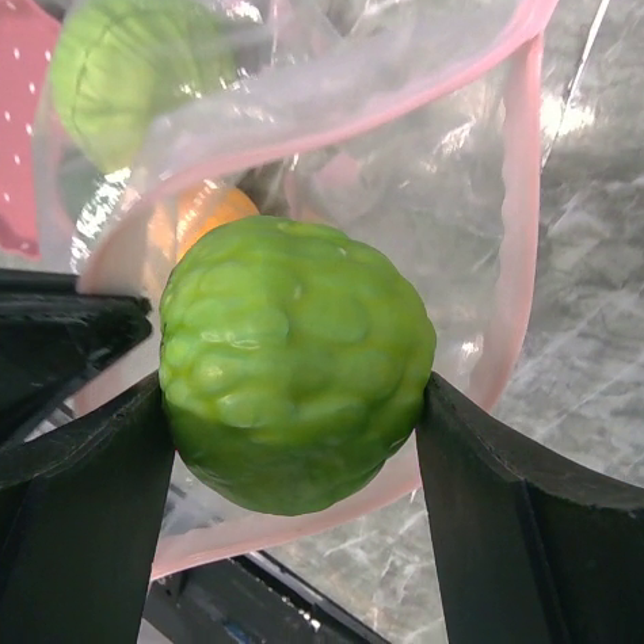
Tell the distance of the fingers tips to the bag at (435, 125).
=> Roughly 0.176 metres.
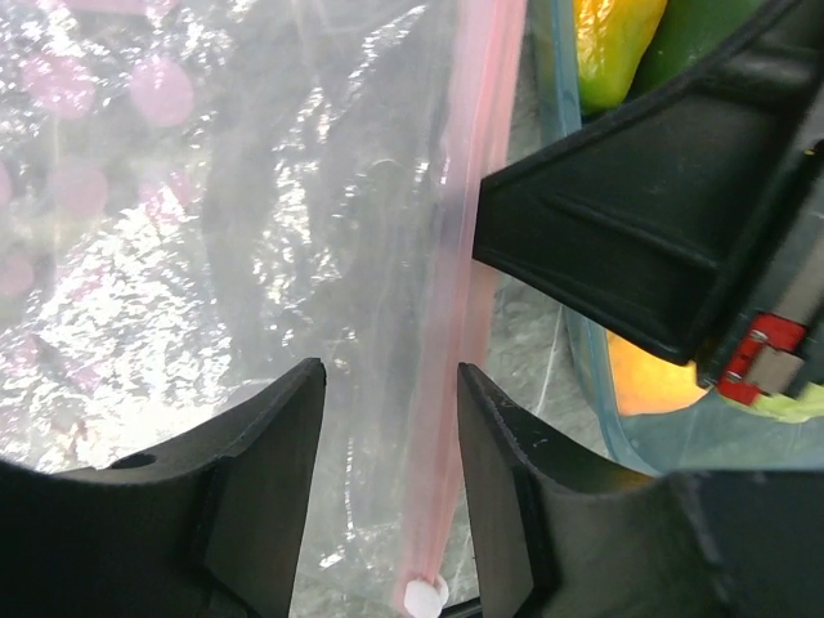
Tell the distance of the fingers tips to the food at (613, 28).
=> Roughly 0.210 metres.
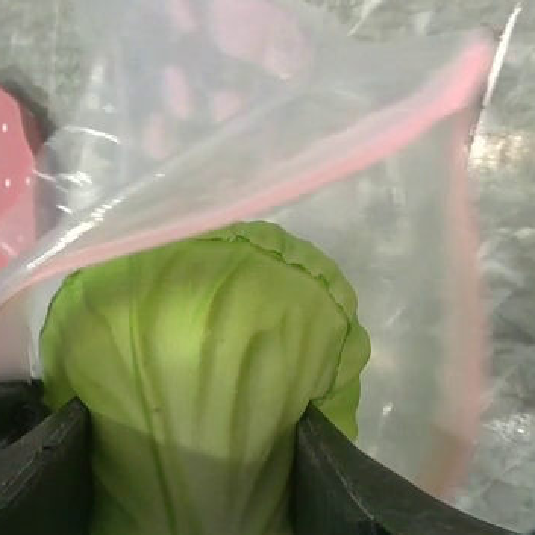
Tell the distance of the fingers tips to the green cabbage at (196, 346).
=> Roughly 0.030 metres.
